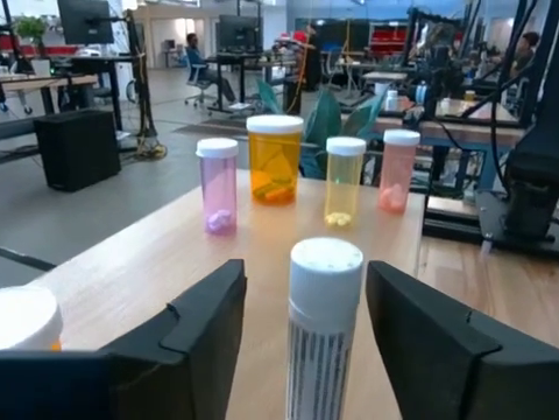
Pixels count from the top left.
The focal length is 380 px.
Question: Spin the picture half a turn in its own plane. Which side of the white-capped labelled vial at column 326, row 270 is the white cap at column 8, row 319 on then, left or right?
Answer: Right.

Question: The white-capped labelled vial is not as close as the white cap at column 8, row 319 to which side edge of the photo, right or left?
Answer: Left.

